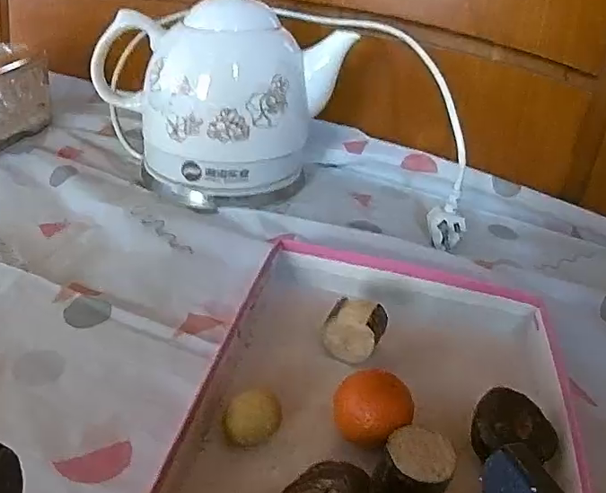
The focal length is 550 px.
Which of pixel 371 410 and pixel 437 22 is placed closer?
pixel 371 410

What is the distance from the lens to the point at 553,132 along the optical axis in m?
0.52

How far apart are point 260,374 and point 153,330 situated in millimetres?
72

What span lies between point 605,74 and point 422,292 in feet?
1.06

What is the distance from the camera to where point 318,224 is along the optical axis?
1.393 feet

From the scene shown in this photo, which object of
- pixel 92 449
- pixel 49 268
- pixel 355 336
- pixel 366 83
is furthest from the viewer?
pixel 366 83

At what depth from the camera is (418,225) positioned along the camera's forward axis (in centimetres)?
48.2

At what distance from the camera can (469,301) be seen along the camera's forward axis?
357mm

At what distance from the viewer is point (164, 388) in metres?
0.28

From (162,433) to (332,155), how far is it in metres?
0.37

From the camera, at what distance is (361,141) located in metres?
0.55

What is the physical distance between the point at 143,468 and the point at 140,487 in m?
0.01

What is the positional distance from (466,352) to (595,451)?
0.10 metres

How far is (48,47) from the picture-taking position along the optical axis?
66.3 cm

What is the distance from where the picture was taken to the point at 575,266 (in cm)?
46.2

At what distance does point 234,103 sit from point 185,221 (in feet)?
0.33

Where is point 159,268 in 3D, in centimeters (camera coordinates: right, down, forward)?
(-9.8, 1.5, 36.9)

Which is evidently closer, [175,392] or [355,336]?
[175,392]

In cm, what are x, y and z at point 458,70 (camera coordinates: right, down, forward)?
(15.9, -17.8, 52.4)

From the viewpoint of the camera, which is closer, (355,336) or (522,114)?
(355,336)

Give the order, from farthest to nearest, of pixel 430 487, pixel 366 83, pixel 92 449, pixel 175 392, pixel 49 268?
pixel 366 83 → pixel 49 268 → pixel 175 392 → pixel 92 449 → pixel 430 487

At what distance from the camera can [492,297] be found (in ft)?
1.16

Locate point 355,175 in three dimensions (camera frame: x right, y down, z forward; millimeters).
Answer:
(53, -71, 550)
